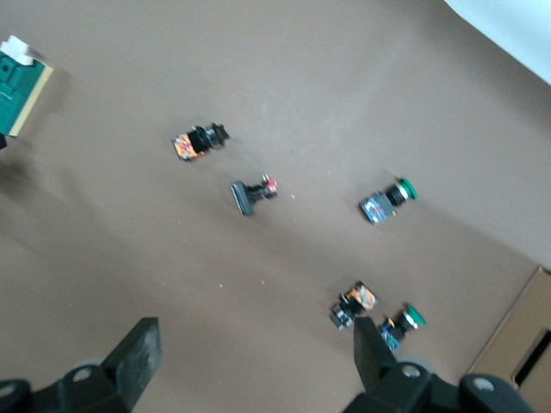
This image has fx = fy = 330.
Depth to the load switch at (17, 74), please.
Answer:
roughly 0.452 m
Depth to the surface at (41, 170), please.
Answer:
roughly 0.515 m
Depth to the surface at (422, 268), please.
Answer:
roughly 0.527 m
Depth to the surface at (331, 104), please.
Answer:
roughly 0.497 m
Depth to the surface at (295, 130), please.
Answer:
roughly 0.503 m
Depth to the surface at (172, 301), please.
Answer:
roughly 0.539 m
